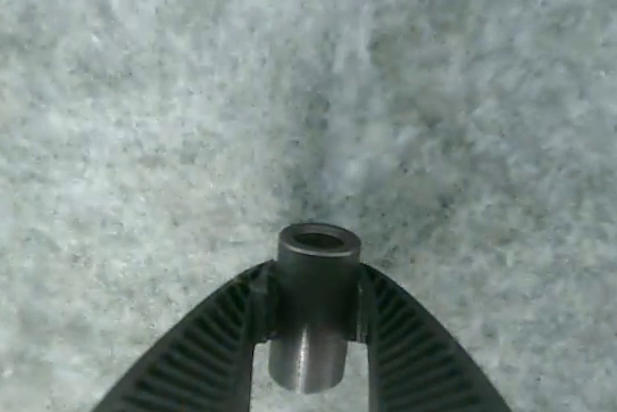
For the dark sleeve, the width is 19 mm.
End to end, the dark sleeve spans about 38 mm.
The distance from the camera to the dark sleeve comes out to 109 mm.
